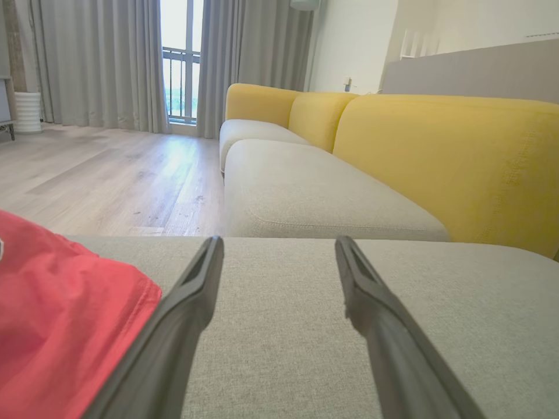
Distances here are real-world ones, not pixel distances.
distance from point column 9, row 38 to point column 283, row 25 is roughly 2.57 m
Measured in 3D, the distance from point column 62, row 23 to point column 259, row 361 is 3.97 m.
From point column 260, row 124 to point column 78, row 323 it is 2.25 m.
